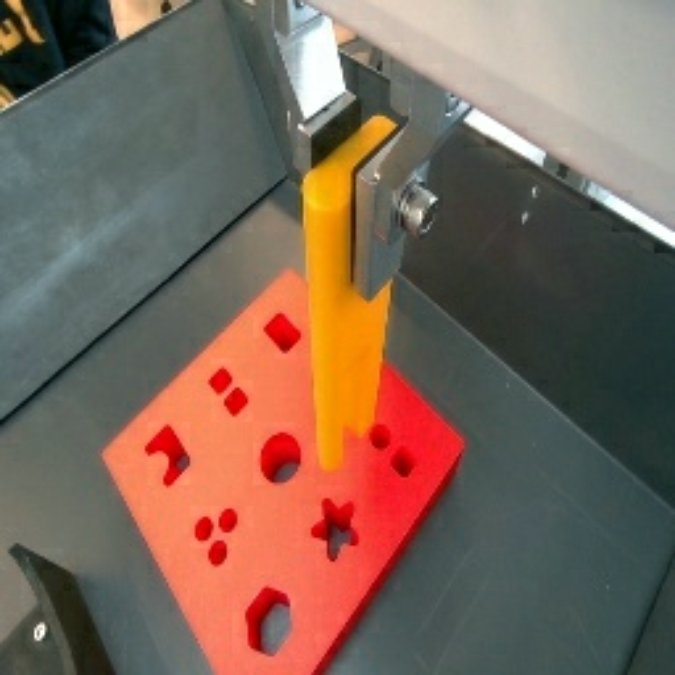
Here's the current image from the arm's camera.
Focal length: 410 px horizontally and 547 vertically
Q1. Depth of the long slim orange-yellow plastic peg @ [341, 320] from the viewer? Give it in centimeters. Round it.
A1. 16 centimeters

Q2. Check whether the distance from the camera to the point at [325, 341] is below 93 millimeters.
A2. nope

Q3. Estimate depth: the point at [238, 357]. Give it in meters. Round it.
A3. 0.40 meters

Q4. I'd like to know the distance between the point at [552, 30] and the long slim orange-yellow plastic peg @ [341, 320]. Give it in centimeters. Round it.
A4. 11 centimeters

